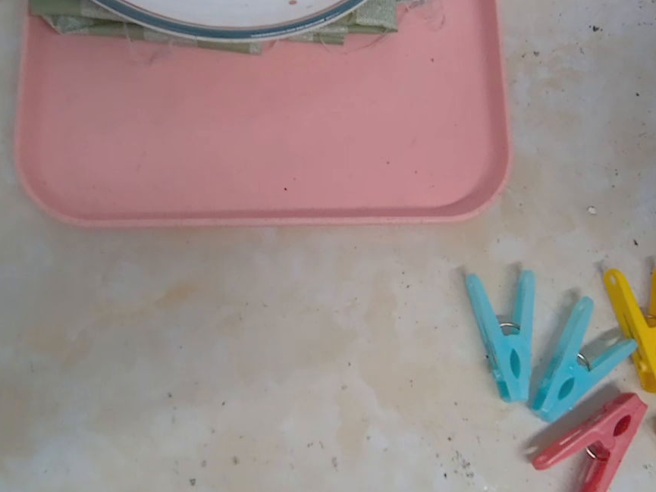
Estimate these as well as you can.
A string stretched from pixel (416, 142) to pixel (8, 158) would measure 18.4 centimeters.
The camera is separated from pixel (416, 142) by 24.3 centimeters.
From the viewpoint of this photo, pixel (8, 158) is 23.1 centimeters away.
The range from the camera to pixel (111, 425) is 21.2 centimeters.
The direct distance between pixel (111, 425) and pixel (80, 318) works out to 4.4 centimeters.
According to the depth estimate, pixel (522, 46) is 25.8 centimeters from the camera.
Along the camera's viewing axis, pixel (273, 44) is 24.8 centimeters out.
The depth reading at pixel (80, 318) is 22.0 centimeters.
